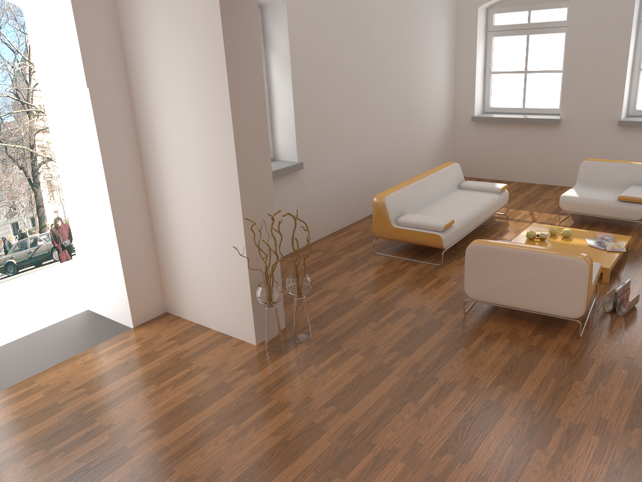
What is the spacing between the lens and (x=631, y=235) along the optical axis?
622 cm

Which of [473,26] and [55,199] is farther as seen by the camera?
[473,26]

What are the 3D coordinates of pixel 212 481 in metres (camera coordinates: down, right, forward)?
(1.30, -0.58, 3.00)

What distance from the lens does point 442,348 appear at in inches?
164

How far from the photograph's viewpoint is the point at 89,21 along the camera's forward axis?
4.04 metres

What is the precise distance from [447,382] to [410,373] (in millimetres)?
263

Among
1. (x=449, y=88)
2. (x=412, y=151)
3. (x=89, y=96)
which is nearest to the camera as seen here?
(x=89, y=96)

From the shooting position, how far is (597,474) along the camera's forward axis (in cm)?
290

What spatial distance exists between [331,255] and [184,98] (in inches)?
105

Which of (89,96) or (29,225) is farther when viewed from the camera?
(29,225)

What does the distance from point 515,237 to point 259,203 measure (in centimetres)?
310

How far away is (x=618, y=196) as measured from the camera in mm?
6229

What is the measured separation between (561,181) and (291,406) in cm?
640

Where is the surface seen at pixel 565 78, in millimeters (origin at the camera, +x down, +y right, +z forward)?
(-2310, 3476, 7895)

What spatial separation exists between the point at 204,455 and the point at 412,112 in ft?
19.7

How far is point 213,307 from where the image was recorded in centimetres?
456

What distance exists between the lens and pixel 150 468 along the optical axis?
3.12m

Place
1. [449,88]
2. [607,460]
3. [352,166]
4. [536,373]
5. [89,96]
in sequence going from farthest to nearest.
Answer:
[449,88], [352,166], [89,96], [536,373], [607,460]

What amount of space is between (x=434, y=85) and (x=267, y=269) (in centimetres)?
541

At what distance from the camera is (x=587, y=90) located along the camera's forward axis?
25.5ft

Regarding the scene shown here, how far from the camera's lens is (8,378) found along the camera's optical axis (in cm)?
471

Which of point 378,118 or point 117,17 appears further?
point 378,118

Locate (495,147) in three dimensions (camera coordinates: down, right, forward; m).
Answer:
(-1.48, 2.77, 8.82)
